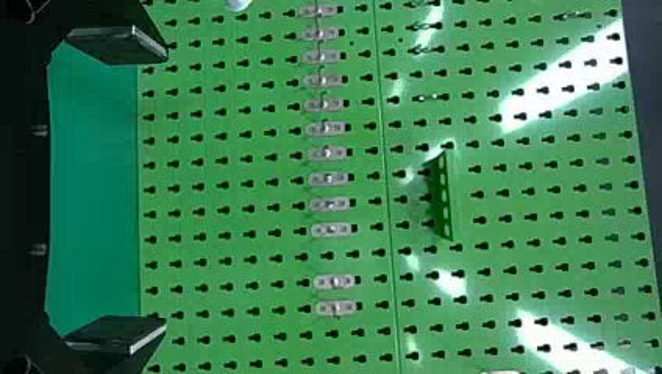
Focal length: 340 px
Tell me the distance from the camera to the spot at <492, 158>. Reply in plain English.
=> The distance between the lens and the spot at <492, 158> is 26.0 inches.
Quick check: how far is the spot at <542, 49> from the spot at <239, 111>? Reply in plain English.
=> The Euclidean distance from the spot at <542, 49> to the spot at <239, 111> measures 24.7 inches.
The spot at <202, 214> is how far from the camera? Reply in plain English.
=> From where the picture was taken, the spot at <202, 214> is about 26.9 inches away.
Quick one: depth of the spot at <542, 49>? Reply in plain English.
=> Relative to the camera, the spot at <542, 49> sits at a depth of 26.4 inches.
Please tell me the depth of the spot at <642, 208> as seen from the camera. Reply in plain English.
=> From the lens, the spot at <642, 208> is about 25.4 inches away.
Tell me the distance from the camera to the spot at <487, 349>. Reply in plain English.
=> Along the camera's viewing axis, the spot at <487, 349> is 25.4 inches out.
